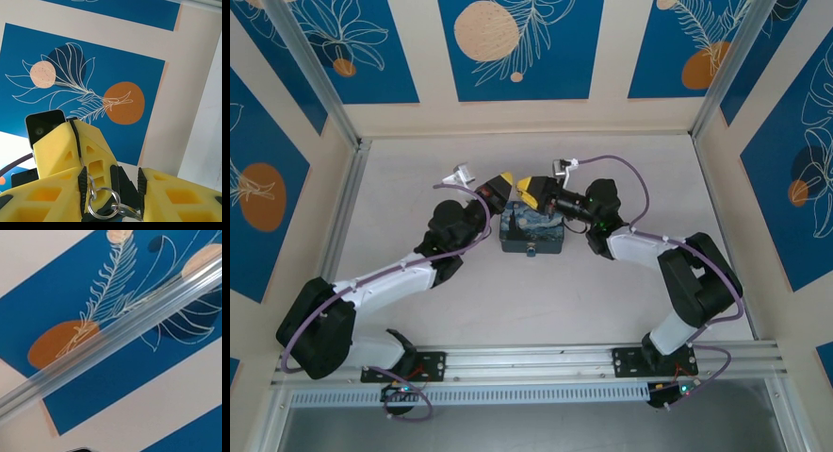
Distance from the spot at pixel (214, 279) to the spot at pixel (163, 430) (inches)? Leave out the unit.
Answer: 13.1
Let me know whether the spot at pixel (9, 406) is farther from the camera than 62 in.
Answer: No.
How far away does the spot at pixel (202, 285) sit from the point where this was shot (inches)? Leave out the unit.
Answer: 33.9
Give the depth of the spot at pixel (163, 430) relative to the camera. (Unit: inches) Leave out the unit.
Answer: 30.0
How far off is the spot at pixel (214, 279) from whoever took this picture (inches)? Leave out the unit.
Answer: 34.0
